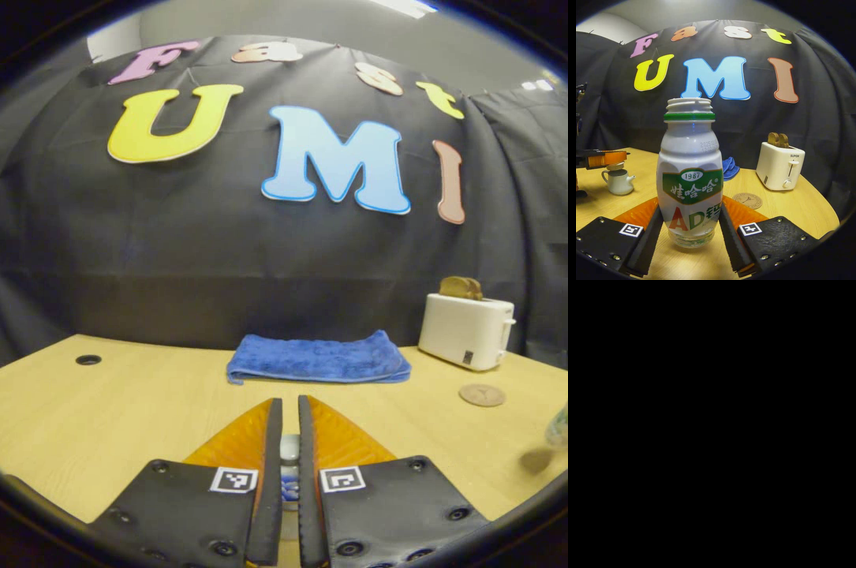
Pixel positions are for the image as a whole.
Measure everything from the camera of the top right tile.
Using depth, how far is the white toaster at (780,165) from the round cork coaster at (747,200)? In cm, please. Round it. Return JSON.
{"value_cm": 16}

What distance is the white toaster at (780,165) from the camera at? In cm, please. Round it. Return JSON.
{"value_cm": 35}

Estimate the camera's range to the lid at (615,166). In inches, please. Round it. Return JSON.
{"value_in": 9}

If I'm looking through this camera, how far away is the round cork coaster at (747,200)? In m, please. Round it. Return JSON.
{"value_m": 0.32}

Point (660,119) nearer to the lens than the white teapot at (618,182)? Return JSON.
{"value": false}

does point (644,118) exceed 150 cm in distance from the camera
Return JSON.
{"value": false}

